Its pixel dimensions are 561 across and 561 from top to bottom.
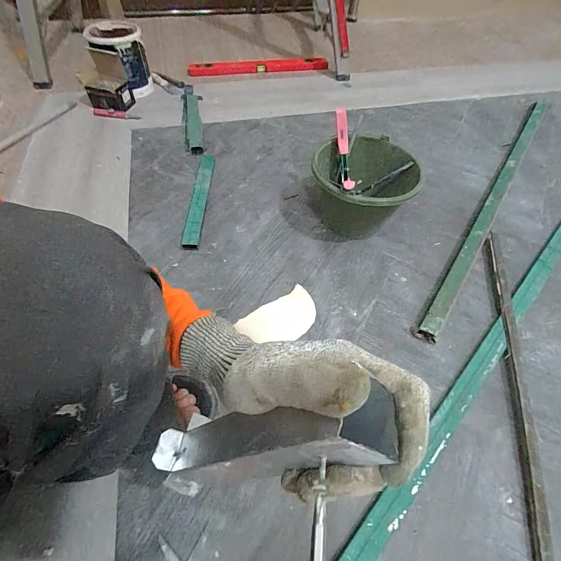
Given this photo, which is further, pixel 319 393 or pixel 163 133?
pixel 163 133

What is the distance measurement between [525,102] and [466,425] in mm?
1359

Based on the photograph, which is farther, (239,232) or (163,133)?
(163,133)

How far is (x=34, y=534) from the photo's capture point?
46.4 centimetres

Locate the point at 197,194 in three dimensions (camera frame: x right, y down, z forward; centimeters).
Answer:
(-22.7, -23.8, 87.7)

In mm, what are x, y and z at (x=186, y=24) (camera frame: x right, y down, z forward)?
(-495, -1349, 1667)

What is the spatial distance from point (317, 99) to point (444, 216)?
726 mm

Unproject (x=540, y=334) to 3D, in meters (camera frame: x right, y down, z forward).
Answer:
(0.558, 0.115, 0.684)

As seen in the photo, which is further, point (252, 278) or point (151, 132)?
point (151, 132)

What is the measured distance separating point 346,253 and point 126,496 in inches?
24.98

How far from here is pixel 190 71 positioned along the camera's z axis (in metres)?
1.429

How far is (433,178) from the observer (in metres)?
0.986

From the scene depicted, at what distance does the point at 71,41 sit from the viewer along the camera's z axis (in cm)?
146.9

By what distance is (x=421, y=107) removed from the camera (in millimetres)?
1240

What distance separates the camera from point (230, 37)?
5.413 feet

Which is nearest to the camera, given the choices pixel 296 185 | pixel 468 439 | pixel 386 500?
pixel 386 500

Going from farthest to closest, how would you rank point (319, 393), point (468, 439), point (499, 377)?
1. point (499, 377)
2. point (468, 439)
3. point (319, 393)

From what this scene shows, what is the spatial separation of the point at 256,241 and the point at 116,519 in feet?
1.922

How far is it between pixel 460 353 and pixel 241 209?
0.629m

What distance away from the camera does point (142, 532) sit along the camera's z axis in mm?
474

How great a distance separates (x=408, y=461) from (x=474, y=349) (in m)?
0.598

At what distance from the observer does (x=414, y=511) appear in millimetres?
494

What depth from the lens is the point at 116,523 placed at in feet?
1.575
